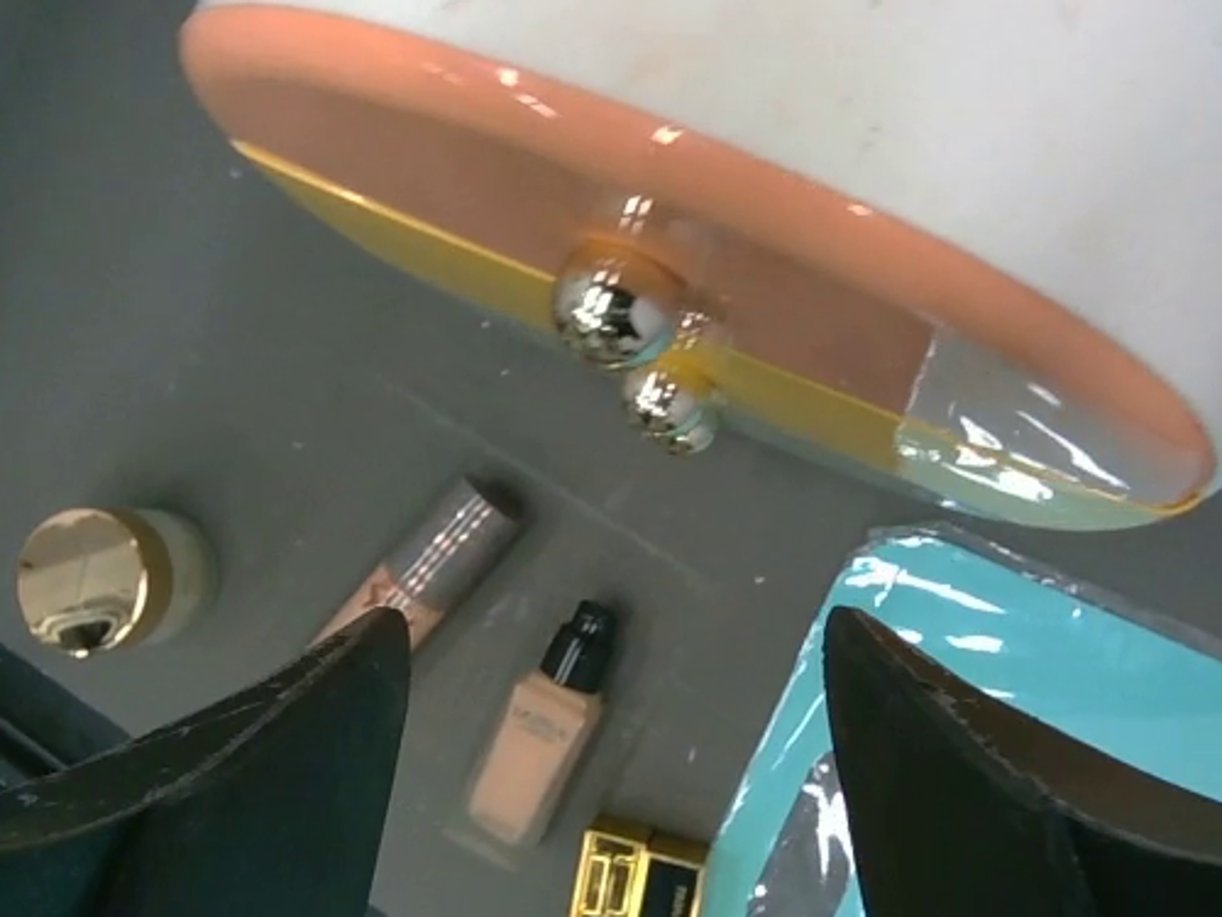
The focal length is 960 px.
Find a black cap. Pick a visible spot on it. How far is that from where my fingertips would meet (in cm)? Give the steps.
Where the fingertips would meet: at (613, 627), depth ≈ 14.9 cm
Black cap: at (575, 661), depth ≈ 35.1 cm
Forward = object depth - fingertip depth = 35.1 - 14.9 = 20.2 cm
Right of the fingertips ≈ -1.9 cm
Down from the fingertips ≈ 4.0 cm
Straight-line distance = √(forward² + right² + down²) = √(20.2² + (-1.9)² + 4.0²) = 20.7 cm
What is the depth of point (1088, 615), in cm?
35.1
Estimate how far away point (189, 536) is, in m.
0.388
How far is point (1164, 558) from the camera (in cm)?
34.9
